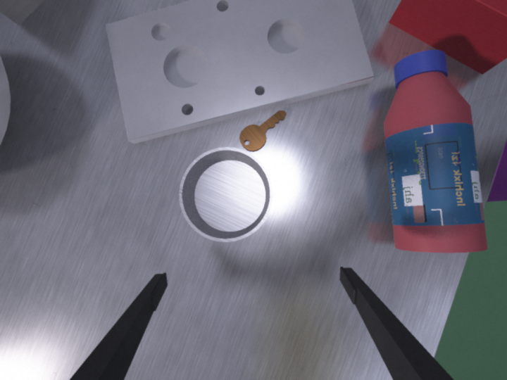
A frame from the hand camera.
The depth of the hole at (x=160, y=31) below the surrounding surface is 0.4 cm.
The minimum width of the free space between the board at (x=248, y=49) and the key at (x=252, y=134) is 0.4 cm.
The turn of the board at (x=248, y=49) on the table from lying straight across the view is 13 degrees.
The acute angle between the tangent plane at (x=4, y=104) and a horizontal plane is 60 degrees.
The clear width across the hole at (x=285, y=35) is 2.8 cm.
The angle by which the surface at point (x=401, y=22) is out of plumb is 0 degrees.
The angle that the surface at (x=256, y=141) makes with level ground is 0 degrees.
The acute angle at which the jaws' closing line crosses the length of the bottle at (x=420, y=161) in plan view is 89 degrees.
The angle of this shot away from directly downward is 7 degrees.
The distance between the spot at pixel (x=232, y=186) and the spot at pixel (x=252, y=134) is 4.3 cm.
